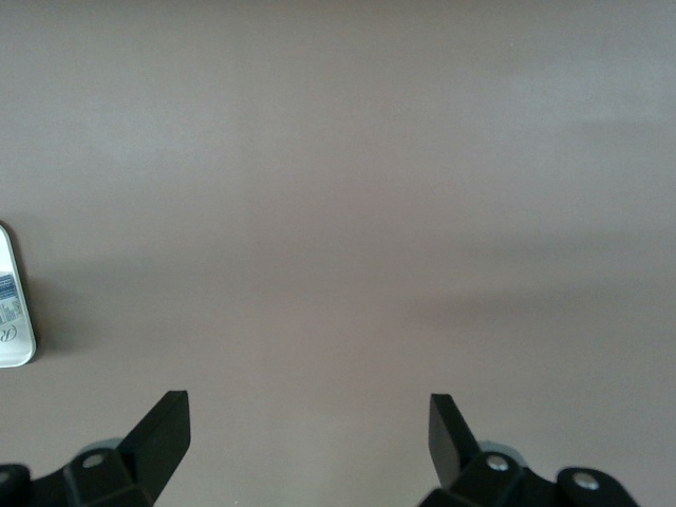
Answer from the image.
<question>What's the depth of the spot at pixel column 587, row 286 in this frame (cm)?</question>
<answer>57.1 centimetres</answer>
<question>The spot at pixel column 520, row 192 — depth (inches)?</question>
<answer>21.5 inches</answer>
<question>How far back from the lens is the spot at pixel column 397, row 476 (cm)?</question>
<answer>64.1 centimetres</answer>
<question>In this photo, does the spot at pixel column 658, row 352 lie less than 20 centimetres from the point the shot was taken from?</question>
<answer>No</answer>
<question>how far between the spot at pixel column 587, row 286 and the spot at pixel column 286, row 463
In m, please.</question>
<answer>0.521 metres</answer>
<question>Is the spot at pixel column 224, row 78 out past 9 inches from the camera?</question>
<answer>Yes</answer>
